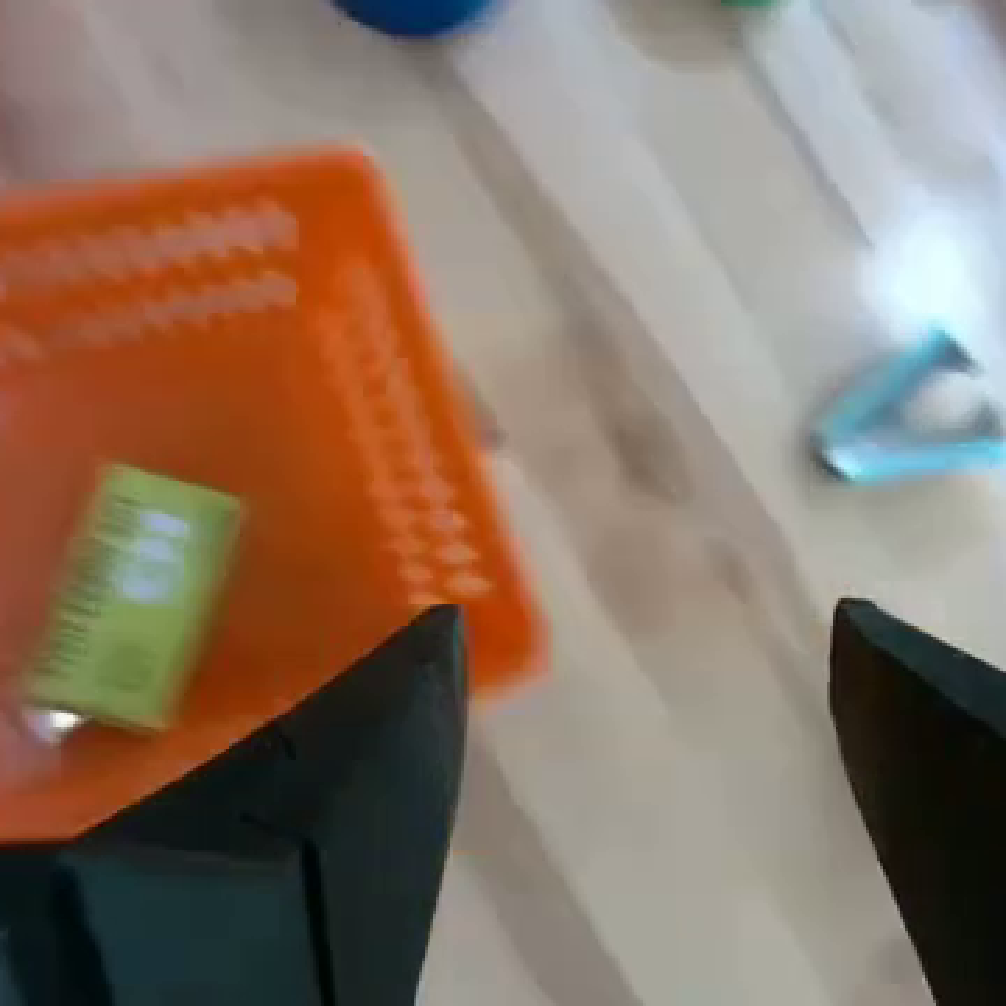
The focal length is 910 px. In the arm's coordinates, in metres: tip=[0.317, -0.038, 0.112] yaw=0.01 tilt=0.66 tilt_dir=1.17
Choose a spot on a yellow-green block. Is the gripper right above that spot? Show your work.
Yellow-green block: at (127, 604)
Where the gripper would land: (531, 680)
Gap right in the picture ≈ -0.078 m
Gap up in the picture ≈ 0.016 m
Picture right, in the arm's axes = (cos(yaw), sin(yaw)) = (cos(0.01), sin(0.01)) = (1.000, 0.010)
Picture up, in the arm's axes = (-sin(yaw), cos(yaw)) = (-0.010, 1.000)
Move = gap right × picture right + gap up × picture up = -0.078 × (1.000, 0.010) + 0.016 × (-0.010, 1.000) = (-0.078, 0.015) m
New position = tip + move = (0.317, -0.038) + (-0.078, 0.015) = (0.239, -0.023) m
Distance to move = √((-0.078)² + 0.015²) = 0.079 m
Lined up (within 0.02 m)? 0.079 ≥ 0.02, so no
